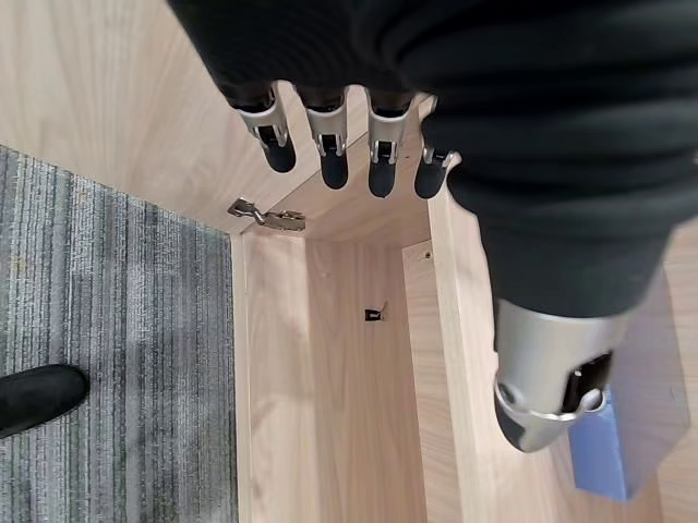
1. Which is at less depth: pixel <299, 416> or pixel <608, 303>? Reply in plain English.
In the comparison between pixel <299, 416> and pixel <608, 303>, the closer to the camera is pixel <608, 303>.
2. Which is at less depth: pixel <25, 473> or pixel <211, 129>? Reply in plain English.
In the comparison between pixel <25, 473> and pixel <211, 129>, the closer to the camera is pixel <211, 129>.
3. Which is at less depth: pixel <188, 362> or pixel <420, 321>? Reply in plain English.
In the comparison between pixel <188, 362> and pixel <420, 321>, the closer to the camera is pixel <188, 362>.
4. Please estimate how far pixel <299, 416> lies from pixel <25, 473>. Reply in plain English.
Pixel <25, 473> lies at a distance from pixel <299, 416> of about 341 mm.
